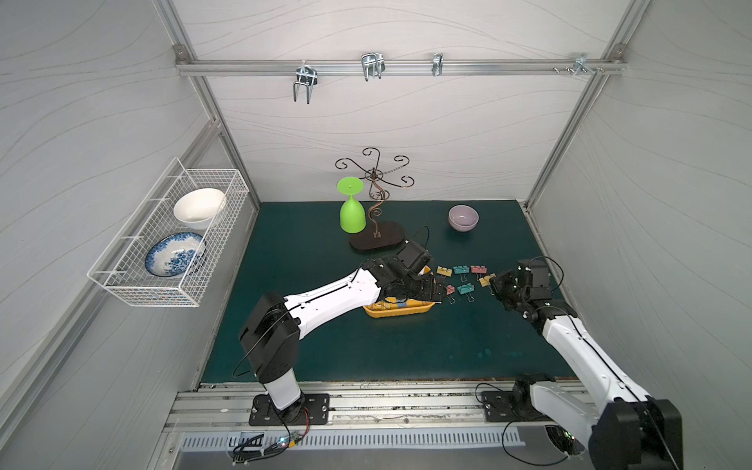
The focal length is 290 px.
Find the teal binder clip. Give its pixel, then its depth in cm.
(462, 270), 99.9 cm
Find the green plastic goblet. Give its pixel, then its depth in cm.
(353, 218), 88.5 cm
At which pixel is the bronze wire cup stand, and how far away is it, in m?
(377, 234), 1.109 m
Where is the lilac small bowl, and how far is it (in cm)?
(462, 218), 116.6 cm
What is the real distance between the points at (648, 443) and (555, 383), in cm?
23.1
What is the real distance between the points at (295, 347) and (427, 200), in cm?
91.8
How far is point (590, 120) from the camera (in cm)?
94.0
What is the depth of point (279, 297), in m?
0.47
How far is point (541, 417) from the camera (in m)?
0.74
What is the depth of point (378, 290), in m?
0.56
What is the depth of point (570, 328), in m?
0.55
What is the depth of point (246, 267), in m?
1.06
